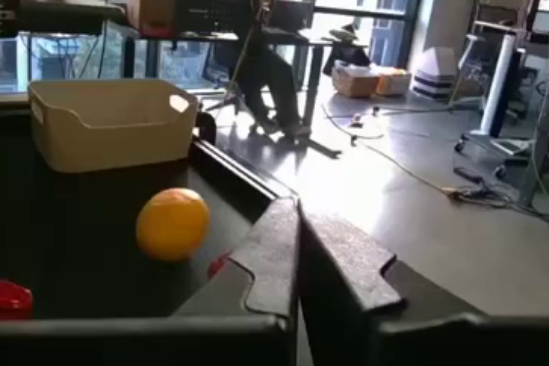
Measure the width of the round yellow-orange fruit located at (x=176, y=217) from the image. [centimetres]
5.8

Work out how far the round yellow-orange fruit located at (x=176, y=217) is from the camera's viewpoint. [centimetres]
40.1

